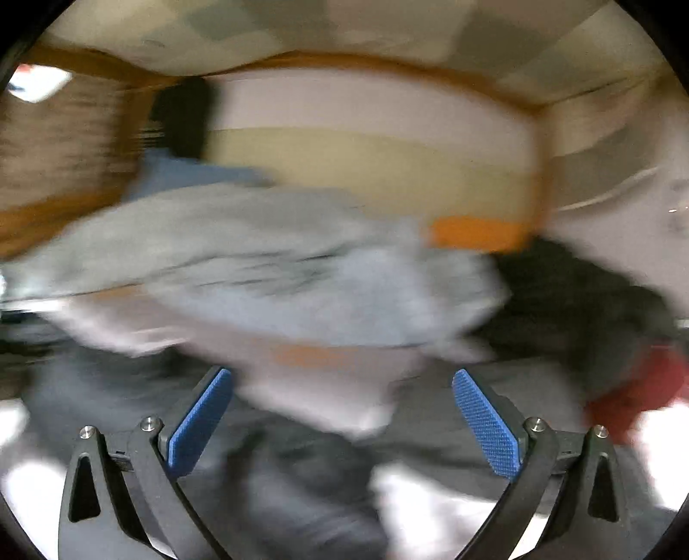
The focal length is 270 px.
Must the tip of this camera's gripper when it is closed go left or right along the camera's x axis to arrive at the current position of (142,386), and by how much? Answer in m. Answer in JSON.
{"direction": "left", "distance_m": 0.292}

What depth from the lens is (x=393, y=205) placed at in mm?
982

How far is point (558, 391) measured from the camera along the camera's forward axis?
0.780 feet

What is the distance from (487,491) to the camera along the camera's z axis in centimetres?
20.3

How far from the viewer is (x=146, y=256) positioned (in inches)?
23.23

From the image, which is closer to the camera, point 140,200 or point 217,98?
point 140,200

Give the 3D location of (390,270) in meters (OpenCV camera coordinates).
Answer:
(0.104, -0.046, 0.586)

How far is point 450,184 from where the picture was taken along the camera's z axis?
3.072ft

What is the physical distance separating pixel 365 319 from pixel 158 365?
16.20 inches

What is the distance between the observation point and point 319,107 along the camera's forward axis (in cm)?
87.5

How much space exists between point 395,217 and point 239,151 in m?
0.721

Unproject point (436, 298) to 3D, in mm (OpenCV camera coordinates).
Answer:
(224, 17, 616)

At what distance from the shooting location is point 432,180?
36.98 inches

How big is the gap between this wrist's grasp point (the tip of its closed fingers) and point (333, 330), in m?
0.402

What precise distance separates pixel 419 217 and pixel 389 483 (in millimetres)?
935

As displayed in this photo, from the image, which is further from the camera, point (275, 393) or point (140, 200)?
point (140, 200)

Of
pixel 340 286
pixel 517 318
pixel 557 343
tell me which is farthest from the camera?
pixel 340 286

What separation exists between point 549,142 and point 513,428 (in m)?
1.316

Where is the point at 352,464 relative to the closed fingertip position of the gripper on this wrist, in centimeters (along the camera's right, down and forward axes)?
(0.8, 15.0, 11.3)

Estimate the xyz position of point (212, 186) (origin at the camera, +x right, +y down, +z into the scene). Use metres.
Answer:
(-0.438, -0.348, 0.754)

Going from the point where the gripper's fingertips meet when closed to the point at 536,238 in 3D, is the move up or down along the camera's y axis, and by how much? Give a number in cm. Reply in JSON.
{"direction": "up", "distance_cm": 15.5}

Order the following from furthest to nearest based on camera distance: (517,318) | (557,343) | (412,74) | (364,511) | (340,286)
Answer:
(412,74), (340,286), (517,318), (557,343), (364,511)

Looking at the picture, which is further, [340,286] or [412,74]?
[412,74]

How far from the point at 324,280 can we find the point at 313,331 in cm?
16.6

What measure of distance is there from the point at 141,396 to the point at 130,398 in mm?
18

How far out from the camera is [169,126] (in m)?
0.847

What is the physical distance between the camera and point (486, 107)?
797mm
